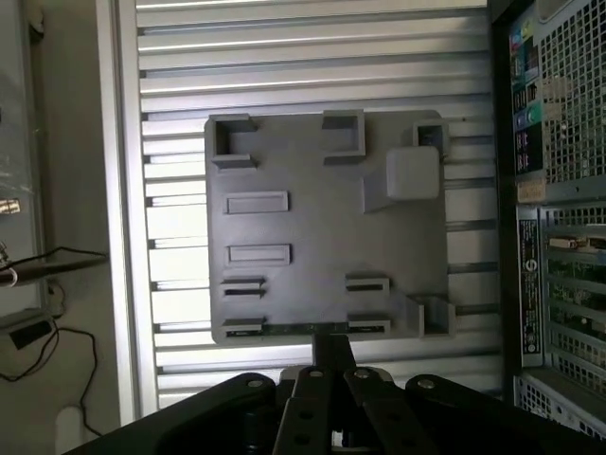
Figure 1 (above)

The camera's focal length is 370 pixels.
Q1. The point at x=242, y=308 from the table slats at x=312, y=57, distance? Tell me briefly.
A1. I get 242 millimeters.

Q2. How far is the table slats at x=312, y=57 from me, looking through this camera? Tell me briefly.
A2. Roughly 348 millimeters.

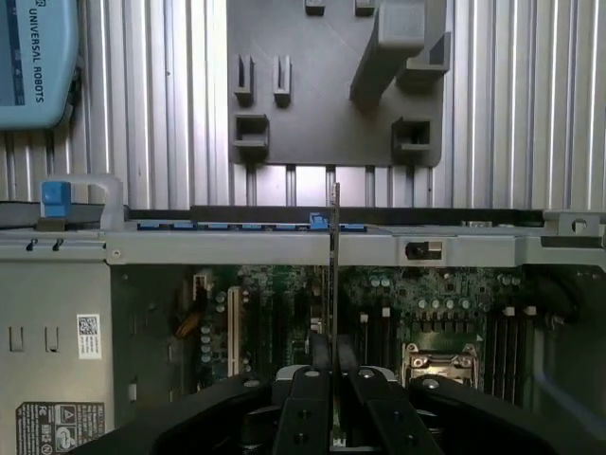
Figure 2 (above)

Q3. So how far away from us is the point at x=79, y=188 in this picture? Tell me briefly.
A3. Close to 369 millimeters.

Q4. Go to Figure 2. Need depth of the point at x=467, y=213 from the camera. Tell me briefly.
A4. Depth: 355 millimeters.

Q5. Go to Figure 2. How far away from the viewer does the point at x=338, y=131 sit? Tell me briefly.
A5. That's 363 millimeters.

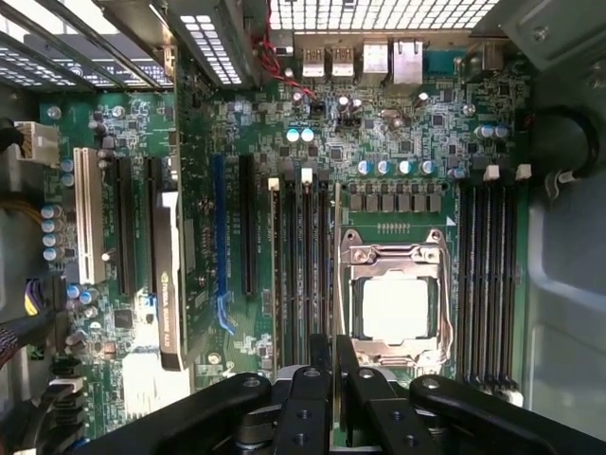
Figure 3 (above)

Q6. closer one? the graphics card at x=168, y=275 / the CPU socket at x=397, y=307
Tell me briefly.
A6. The graphics card, I think.

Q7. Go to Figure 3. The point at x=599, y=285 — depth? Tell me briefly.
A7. It's 193 millimeters away.

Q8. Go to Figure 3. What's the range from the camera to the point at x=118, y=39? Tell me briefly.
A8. I'd estimate 168 millimeters.

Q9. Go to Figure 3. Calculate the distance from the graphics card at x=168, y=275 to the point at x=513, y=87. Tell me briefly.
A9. They're about 243 millimeters apart.

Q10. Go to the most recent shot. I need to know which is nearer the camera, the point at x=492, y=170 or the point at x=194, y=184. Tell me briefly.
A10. The point at x=194, y=184.

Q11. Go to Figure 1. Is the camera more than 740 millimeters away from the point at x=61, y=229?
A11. Yes.

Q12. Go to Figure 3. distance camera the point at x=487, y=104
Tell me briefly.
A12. I'd say 243 millimeters.

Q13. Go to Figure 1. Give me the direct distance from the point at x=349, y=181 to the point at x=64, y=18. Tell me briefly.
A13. They're about 1343 millimeters apart.

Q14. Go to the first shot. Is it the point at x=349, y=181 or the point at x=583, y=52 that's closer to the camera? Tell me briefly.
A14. Closer: the point at x=583, y=52

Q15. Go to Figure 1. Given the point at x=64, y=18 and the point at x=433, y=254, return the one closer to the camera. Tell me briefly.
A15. Pretty sure it's the point at x=433, y=254.

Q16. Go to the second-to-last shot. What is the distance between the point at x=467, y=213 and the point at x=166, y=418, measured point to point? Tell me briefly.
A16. Roughly 336 millimeters in a straight line.

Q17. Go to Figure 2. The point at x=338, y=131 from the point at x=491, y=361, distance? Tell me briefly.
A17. 268 millimeters or so.

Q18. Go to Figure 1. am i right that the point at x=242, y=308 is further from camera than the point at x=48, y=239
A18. No.

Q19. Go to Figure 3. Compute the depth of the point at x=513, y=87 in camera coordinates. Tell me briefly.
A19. It's roughly 243 millimeters from the lens.

